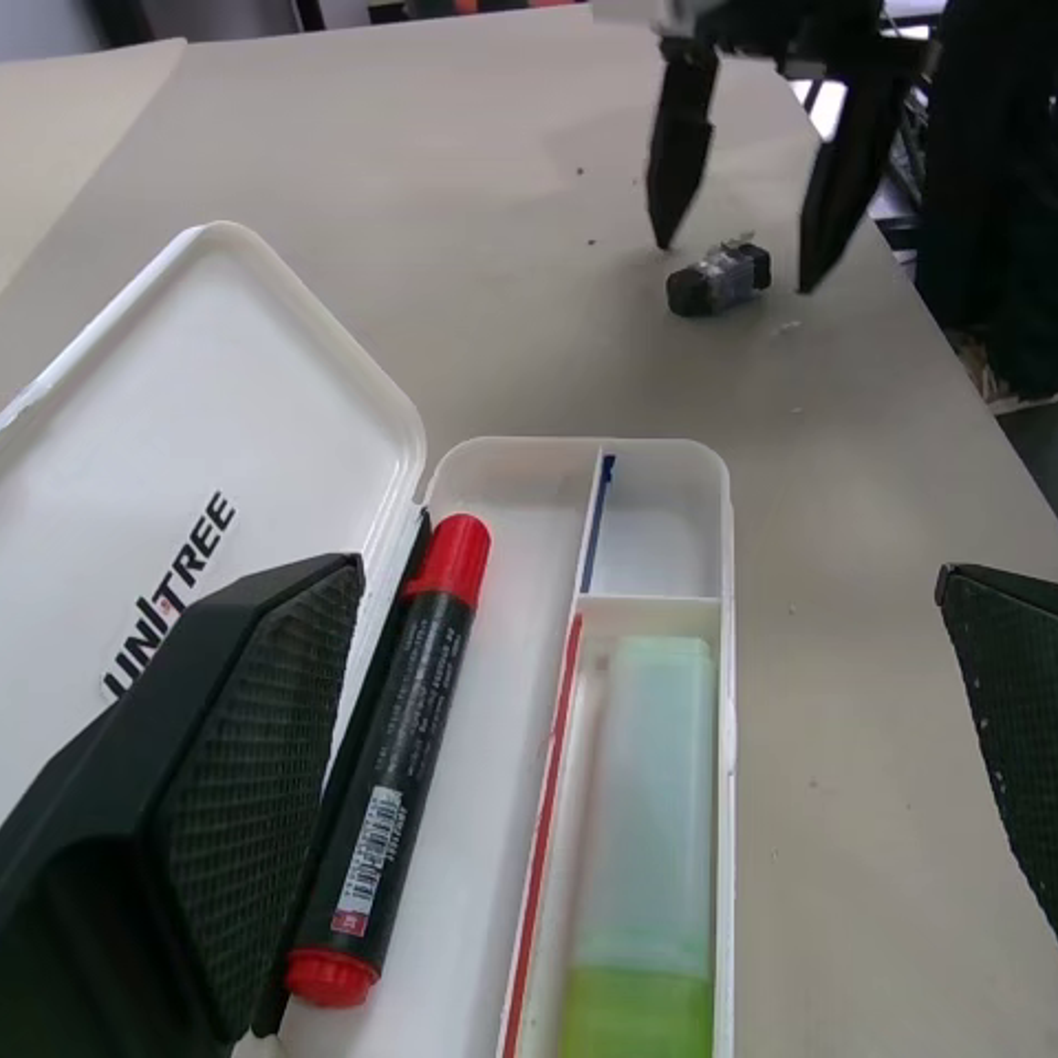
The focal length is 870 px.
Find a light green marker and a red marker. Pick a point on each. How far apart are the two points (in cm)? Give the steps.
Light green marker: at (638, 860), depth ~ 17.8 cm
Red marker: at (391, 759), depth ~ 18.5 cm
Gap across the image ~ 5.5 cm
Depth gap = 18.5 - 17.8 = 0.7 cm
Total distance = sqrt(gap across the image**2 + depth gap**2) = sqrt(5.5**2 + 0.7**2) = 5.5 cm
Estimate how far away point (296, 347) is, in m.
0.229
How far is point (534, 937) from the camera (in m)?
0.172
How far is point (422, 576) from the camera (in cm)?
22.7
